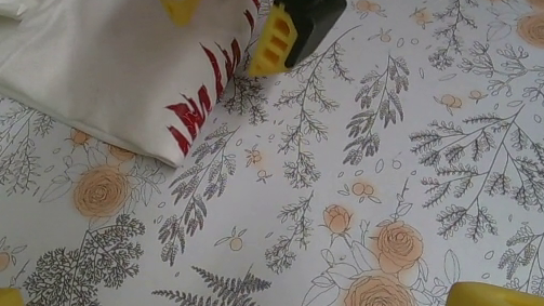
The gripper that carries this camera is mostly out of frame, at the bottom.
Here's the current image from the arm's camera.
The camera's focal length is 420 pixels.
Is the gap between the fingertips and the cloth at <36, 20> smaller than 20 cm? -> no
